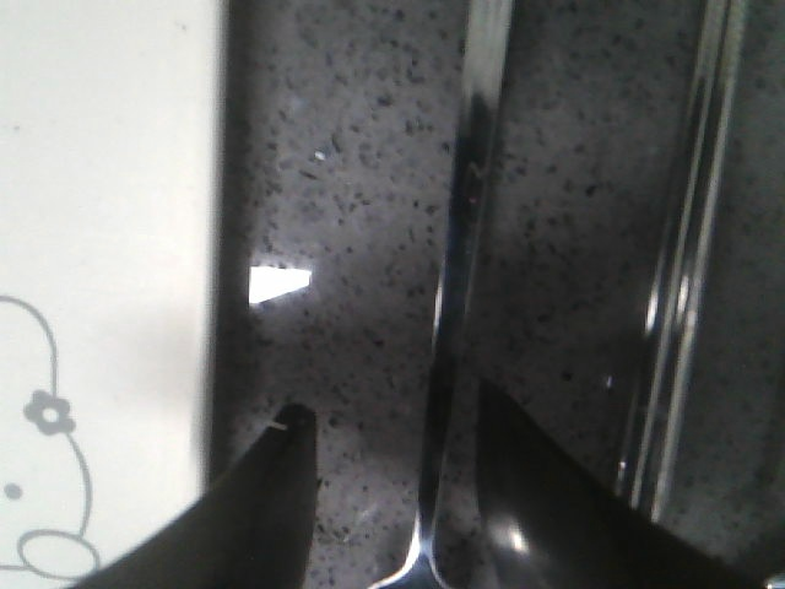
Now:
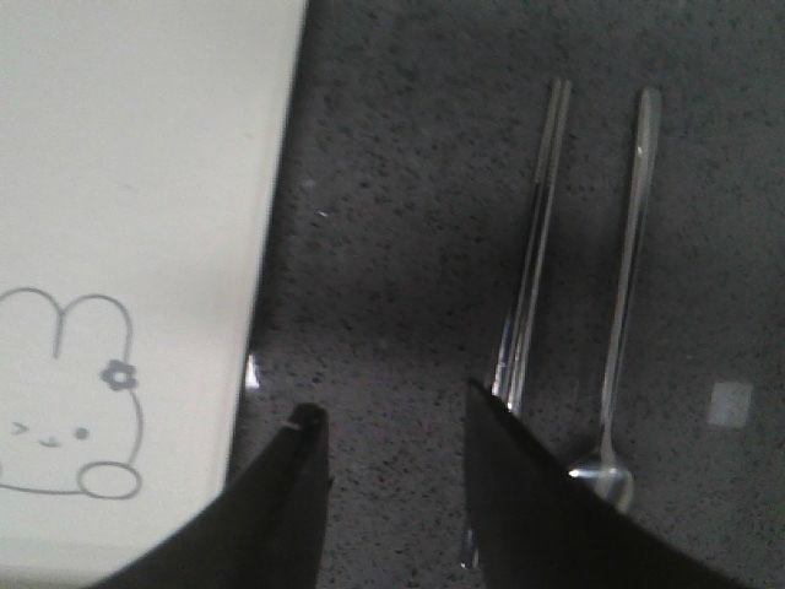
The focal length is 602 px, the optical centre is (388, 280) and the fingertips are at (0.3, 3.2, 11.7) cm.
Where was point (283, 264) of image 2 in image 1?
[266, 242]
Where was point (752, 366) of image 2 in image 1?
out of view
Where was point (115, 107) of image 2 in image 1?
out of view
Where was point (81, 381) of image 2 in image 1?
[1, 420]
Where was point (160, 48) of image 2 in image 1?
out of view
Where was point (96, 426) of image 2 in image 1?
[30, 482]
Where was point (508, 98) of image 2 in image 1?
out of view
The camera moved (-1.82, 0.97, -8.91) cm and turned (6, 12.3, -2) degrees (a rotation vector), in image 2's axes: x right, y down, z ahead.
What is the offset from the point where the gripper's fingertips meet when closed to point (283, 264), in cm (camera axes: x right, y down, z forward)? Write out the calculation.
Same point in image 1: (266, 242)
Lens distortion: small
Without the rotation = (266, 242) rotated by (-6, -12.3, 2) degrees = (124, 298)
Parallax in x = 124 - 283 = -159 px
Pixels from centre = 124 - 388 = -264 px
Depth = (focal length × move right - pixels from centre × move ahead) / parallax = (602 × (-1.82) - (-264) × (-8.91)) / (-159) = (-1095.64 - 2352.24) / (-159) = -3447.88 / (-159) = 21.7 cm
Right of the camera = (x - centre x) × depth / focal length = (283 - 388) × 21.7 / 602 = -3.8 cm
Down from the camera = (y - centre y) × depth / focal length = (264 - 280) × 21.7 / 602 = -0.6 cm
Offset = (right, down, depth) - fingertips = (-3.8, -0.6, 21.7) - (0.3, 3.2, 11.7) = (-4.1, -3.8, 10.0) cm
If I closed now, would that point be between the fingertips? no
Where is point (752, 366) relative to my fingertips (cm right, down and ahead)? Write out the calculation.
Same point in image 1: out of view, so can't triangulate
Depth by eye ≈ 24.7 cm
Right of the camera ≈ 14.7 cm
Down from the camera ≈ 3.5 cm
Offset = (right, down, depth) - fingertips = (14.7, 3.5, 24.7) - (0.3, 3.2, 11.7) = (14.4, 0.3, 13.0) cm
If I closed now, would that point be between the fingertips? no
